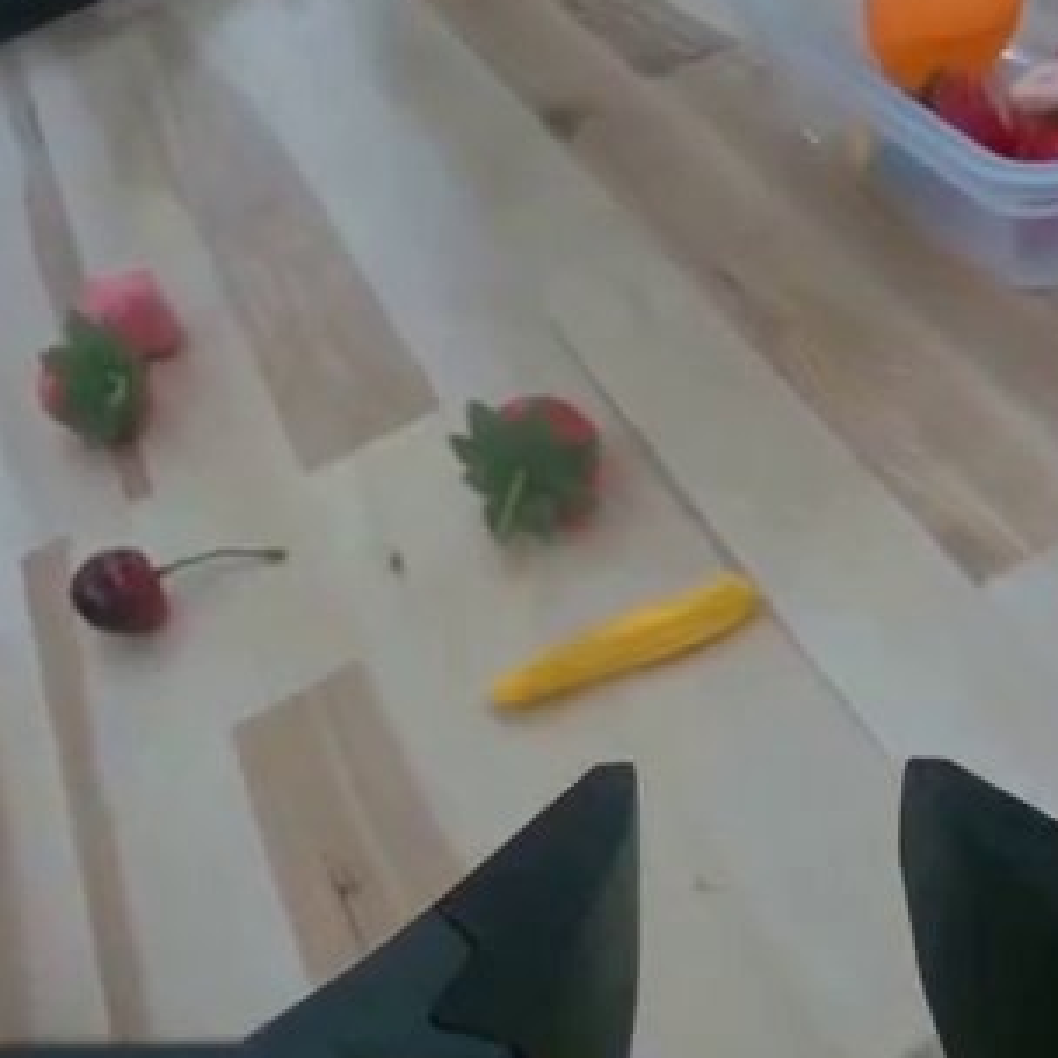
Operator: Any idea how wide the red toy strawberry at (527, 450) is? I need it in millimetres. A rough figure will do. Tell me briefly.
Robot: Approximately 34 mm.
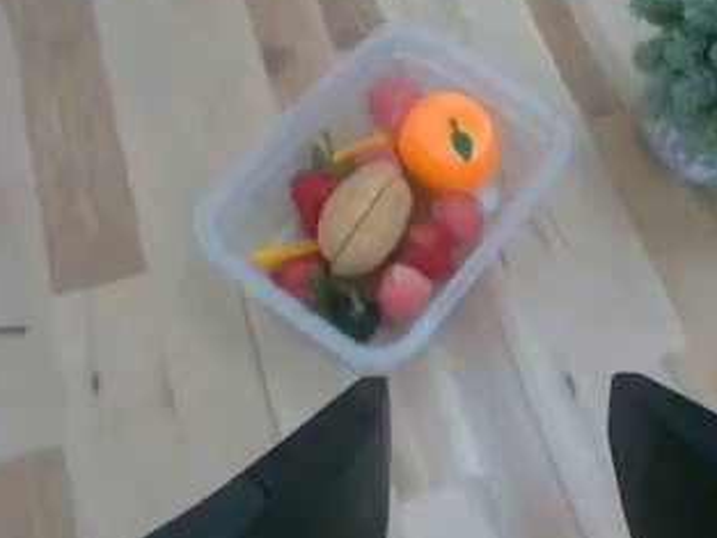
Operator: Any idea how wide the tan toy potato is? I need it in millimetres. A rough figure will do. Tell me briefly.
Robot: Approximately 38 mm.
